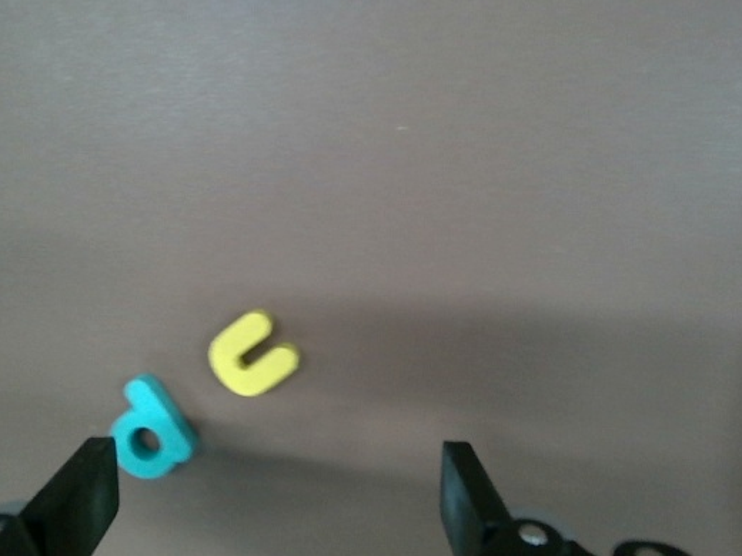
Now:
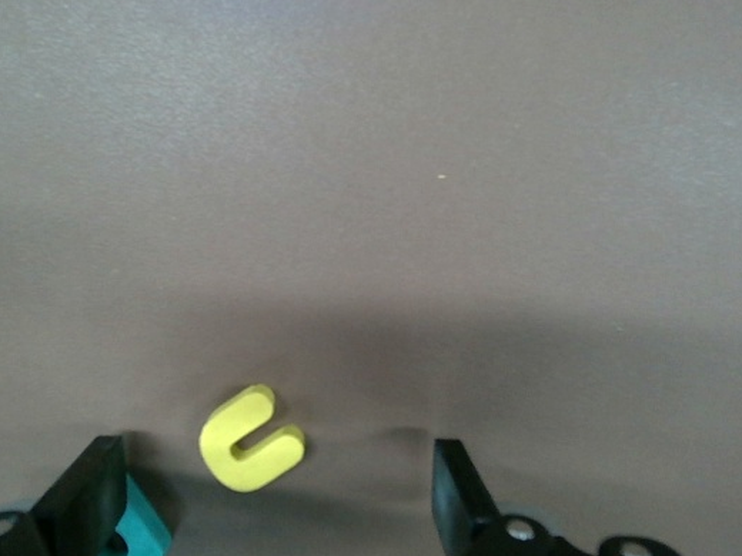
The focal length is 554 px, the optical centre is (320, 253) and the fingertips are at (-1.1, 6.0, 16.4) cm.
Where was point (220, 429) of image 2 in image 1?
[227, 345]
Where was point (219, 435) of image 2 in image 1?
[226, 350]
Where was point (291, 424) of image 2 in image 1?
[287, 342]
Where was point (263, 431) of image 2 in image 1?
[263, 347]
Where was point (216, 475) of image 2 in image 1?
[225, 383]
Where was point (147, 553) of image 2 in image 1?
[176, 449]
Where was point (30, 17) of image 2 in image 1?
[58, 15]
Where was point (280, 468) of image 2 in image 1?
[279, 375]
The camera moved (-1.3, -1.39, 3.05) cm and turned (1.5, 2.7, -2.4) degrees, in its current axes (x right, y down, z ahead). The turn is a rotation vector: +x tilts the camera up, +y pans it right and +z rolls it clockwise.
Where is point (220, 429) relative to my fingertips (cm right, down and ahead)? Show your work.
Same point in image 1: (227, 345)
Lens distortion: small
Corrected for the turn = (227, 345) rotated by (-1.5, -2.7, 2.4) degrees = (195, 356)
Shift in y = 356 - 429 = -73 px
Pixels from centre = 356 - 253 = 103 px
Depth = (focal length * move down - pixels from centre * move ahead) / shift = (554 * (-1.39) - 103 * 3.05) / (-73) = (-770.06 - 314.15) / (-73) = -1084.21 / (-73) = 14.9 cm
Right of the camera = (x - centre x) * depth / focal length = (220 - 320) * 14.9 / 554 = -2.7 cm
Down from the camera = (y - centre y) * depth / focal length = (429 - 253) * 14.9 / 554 = 4.7 cm
Offset = (right, down, depth) - fingertips = (-2.7, 4.7, 14.9) - (-1.1, 6.0, 16.4) = (-1.6, -1.3, -1.5) cm
Between the fingers? maybe
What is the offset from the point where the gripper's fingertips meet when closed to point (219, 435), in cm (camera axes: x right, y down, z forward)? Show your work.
Same point in image 1: (226, 350)
Lens distortion: small
Corrected for the turn = (226, 350) rotated by (-1.5, -2.7, 2.4) degrees = (194, 361)
Shift in y = 361 - 435 = -74 px
Pixels from centre = 361 - 253 = 108 px
Depth = (focal length * move down - pixels from centre * move ahead) / shift = (554 * (-1.39) - 108 * 3.05) / (-74) = (-770.06 - 329.4) / (-74) = -1099.46 / (-74) = 14.9 cm
Right of the camera = (x - centre x) * depth / focal length = (219 - 320) * 14.9 / 554 = -2.7 cm
Down from the camera = (y - centre y) * depth / focal length = (435 - 253) * 14.9 / 554 = 4.9 cm
Offset = (right, down, depth) - fingertips = (-2.7, 4.9, 14.9) - (-1.1, 6.0, 16.4) = (-1.6, -1.1, -1.5) cm
Between the fingers? maybe
